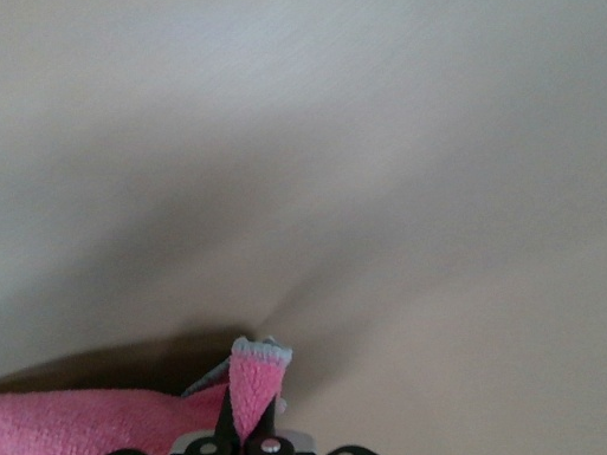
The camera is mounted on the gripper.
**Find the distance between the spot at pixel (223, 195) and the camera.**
17.5 cm.

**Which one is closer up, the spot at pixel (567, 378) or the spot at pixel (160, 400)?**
The spot at pixel (160, 400).

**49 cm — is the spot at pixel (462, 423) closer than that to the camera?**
Yes.

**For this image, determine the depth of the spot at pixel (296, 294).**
18.9 cm.

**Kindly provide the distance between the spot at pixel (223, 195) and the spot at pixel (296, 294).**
5.1 cm.

